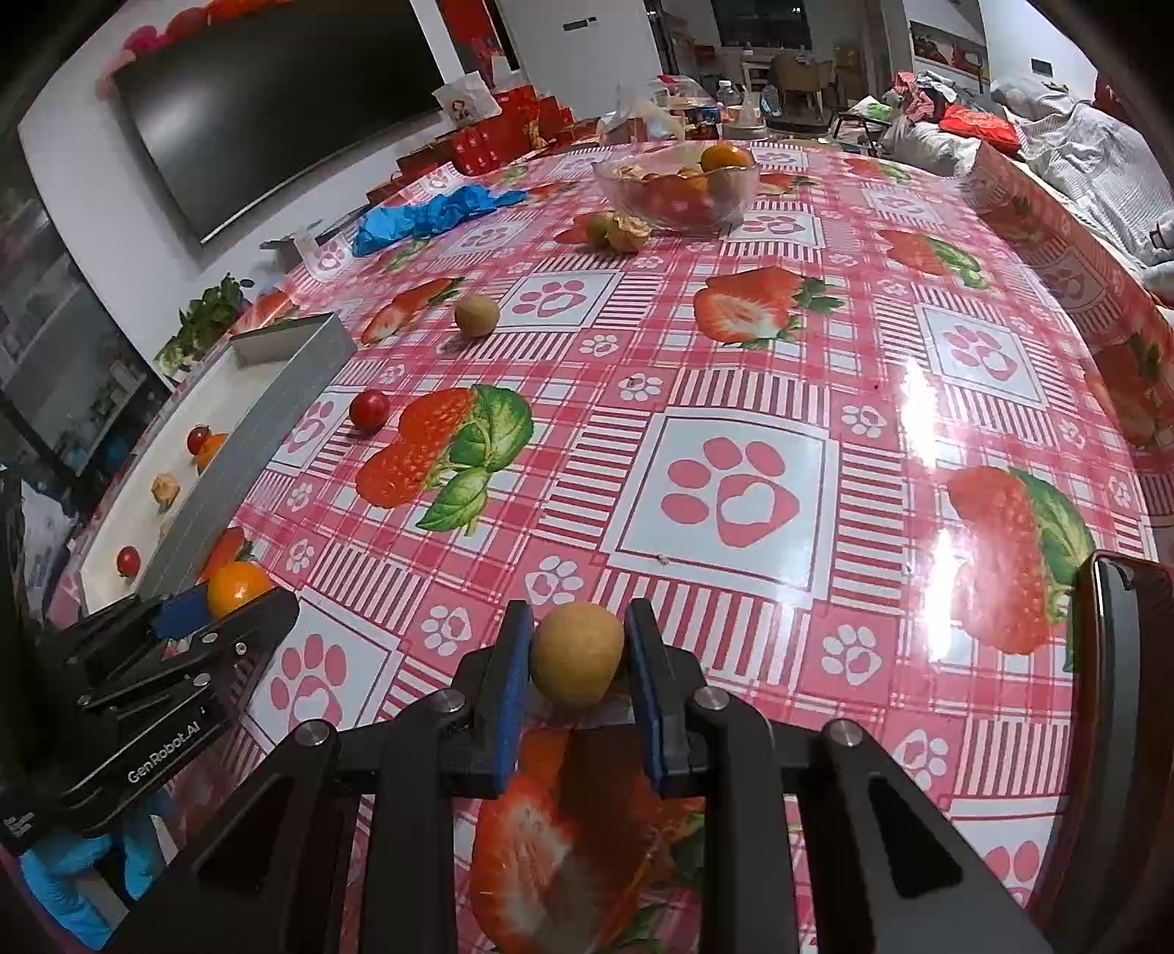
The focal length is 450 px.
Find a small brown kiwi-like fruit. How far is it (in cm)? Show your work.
Location: (577, 654)
Edge pixels: (531, 645), (619, 666)
Apparent size = sqrt((619 - 531)^2 + (666 - 645)^2) = 90 px
True size: about 2.2 cm
Depth = focal length * true size / apparent size = 450 * 2.2 / 90 = 11.0 cm
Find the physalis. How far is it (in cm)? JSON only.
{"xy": [630, 232], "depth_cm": 25.4}
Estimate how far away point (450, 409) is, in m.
0.217
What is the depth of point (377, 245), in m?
0.456
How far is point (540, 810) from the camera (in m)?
0.104
